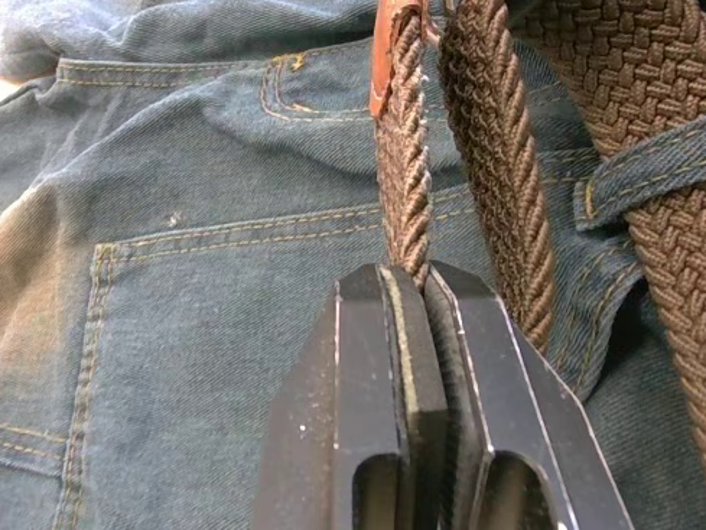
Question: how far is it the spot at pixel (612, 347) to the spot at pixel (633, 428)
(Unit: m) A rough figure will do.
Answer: Just about 0.02 metres.

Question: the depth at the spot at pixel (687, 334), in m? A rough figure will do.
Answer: About 0.11 metres from the camera.

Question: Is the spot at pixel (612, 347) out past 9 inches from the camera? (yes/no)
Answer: No

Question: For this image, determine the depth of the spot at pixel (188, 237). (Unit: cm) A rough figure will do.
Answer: 22 centimetres, roughly.

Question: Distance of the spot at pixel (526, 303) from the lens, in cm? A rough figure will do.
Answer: I'd say 13 centimetres.

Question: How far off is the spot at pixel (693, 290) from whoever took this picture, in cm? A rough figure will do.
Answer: 11 centimetres or so.

